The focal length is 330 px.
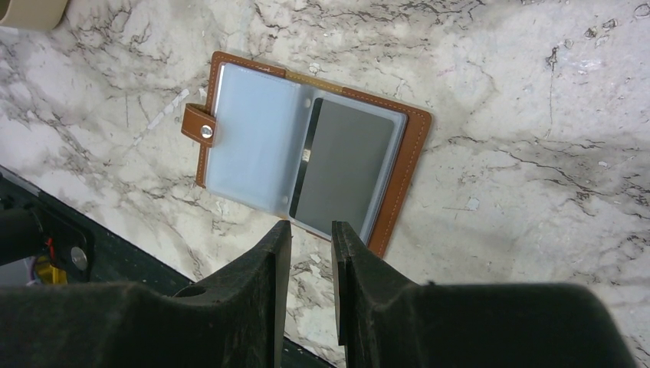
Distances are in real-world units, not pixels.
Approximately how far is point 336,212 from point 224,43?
149 mm

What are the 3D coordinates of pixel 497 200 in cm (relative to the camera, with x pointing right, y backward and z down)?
(9.6, -18.7, 0.8)

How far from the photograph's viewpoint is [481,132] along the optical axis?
18.3cm

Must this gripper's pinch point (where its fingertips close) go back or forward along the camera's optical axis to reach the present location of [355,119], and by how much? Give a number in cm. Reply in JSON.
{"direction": "forward", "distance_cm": 5.1}

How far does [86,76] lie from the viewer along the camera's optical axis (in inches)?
12.55

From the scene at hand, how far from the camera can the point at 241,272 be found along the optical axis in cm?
8.6

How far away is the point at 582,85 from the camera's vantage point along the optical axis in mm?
159

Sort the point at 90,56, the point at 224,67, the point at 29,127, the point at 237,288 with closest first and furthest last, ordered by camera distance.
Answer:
the point at 237,288 → the point at 224,67 → the point at 90,56 → the point at 29,127

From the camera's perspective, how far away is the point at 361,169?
0.206 meters

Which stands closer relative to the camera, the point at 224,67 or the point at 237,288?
the point at 237,288

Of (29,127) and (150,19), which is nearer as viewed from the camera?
(150,19)

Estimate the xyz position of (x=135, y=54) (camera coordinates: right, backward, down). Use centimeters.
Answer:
(-16.6, -28.5, -11.4)

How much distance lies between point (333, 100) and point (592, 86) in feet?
0.435

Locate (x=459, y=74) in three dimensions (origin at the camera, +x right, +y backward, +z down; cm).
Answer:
(7.2, -18.1, -6.1)

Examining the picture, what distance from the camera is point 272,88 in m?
0.217

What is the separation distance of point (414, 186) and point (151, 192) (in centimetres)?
24.7

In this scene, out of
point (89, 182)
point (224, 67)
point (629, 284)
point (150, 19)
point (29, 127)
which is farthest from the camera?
point (29, 127)

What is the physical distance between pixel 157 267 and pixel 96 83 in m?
0.190

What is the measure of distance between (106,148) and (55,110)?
0.087 meters

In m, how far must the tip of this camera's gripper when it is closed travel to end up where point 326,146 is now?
0.077

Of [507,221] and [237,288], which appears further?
[507,221]

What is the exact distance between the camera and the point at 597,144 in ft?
0.531

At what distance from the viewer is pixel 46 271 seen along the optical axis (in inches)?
17.41

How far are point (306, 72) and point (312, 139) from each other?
45 mm

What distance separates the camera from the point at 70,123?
1.140 ft

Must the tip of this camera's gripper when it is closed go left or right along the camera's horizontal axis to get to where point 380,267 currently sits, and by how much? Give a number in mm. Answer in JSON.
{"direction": "right", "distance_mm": 21}

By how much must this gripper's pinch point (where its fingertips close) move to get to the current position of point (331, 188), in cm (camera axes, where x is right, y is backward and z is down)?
(0.9, -6.9, -1.7)
